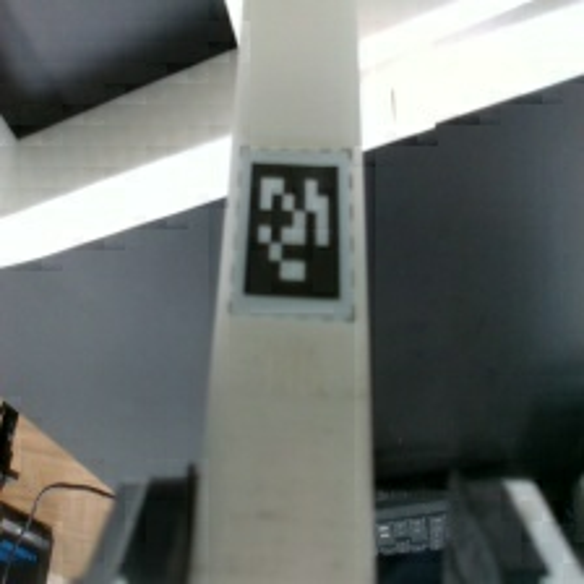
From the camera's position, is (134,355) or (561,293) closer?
(561,293)

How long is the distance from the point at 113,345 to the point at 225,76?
193 millimetres

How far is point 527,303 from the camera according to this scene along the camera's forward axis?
28.8 cm

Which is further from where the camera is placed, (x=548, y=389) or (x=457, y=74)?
(x=548, y=389)

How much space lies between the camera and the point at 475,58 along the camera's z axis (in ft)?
0.504

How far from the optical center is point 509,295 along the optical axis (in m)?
0.284

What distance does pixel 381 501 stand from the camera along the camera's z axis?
457 mm

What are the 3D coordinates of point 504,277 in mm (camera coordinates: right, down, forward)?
(137, -4, 273)

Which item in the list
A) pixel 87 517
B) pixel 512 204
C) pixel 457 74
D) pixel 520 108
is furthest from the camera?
pixel 87 517

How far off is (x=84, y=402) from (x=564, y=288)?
1.266ft

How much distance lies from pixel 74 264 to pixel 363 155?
0.189m

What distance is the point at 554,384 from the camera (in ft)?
1.143

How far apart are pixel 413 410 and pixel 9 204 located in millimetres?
313

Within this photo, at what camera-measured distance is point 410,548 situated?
0.542 metres

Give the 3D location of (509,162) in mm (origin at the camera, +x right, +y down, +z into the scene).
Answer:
(114, -38, 221)

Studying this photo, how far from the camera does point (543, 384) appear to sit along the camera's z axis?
0.348m

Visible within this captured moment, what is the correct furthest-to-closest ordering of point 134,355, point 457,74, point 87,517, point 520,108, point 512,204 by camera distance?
point 87,517, point 134,355, point 512,204, point 520,108, point 457,74

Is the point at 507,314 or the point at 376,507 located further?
the point at 376,507

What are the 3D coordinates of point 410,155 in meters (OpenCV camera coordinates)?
(0.061, -0.040, 0.219)

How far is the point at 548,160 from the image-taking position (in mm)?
221

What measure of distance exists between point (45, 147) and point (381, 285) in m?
0.199

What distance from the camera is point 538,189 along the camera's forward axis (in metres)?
0.231

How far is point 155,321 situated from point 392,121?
20.4cm
